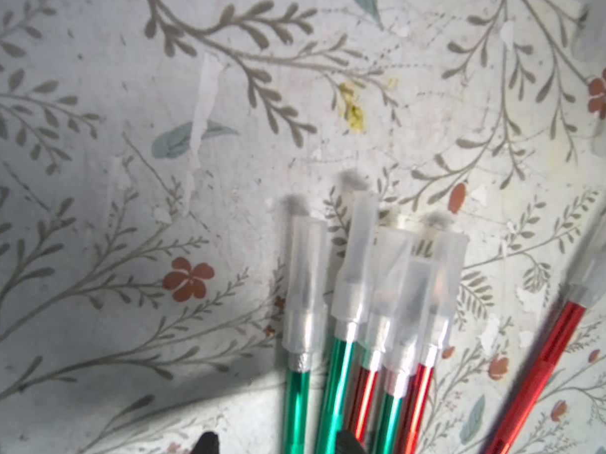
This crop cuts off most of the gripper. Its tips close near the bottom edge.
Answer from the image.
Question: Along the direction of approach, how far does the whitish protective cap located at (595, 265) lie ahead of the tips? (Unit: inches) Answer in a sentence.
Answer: Ignoring sideways offset, the whitish protective cap located at (595, 265) is ahead of the fingertips along the approach axis by 2.9 inches.

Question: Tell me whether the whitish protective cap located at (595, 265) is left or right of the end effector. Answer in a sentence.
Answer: The side of the gripper that the whitish protective cap located at (595, 265) is on is the right.

